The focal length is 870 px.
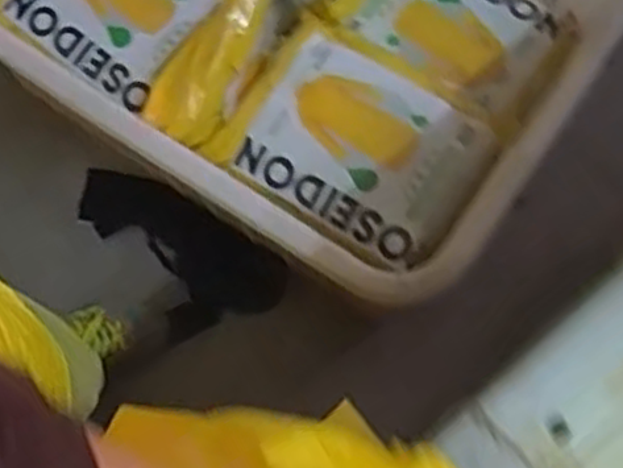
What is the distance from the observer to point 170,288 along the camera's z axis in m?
1.274

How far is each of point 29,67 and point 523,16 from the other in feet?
2.086

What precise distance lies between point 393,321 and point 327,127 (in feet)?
1.086

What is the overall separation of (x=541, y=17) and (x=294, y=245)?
50.3 cm

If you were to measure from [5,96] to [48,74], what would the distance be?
40.9 cm

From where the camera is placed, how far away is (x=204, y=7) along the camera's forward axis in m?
1.158

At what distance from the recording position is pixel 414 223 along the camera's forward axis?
1.029 meters

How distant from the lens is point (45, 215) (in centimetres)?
133.9

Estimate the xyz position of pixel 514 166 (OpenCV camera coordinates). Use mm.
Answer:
(214, -71, 923)

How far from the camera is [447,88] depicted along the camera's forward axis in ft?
3.725

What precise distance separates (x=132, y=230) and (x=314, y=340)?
32.0cm

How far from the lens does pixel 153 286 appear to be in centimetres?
128.1

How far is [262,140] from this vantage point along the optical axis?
3.487ft

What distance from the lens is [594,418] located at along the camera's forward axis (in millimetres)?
427

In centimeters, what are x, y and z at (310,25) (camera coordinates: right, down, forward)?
(-0.2, -26.5, 110.8)

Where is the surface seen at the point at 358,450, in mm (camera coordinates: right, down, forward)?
(20, 94, 377)

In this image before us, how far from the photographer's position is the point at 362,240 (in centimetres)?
103.8

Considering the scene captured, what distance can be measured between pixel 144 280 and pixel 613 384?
0.944 metres
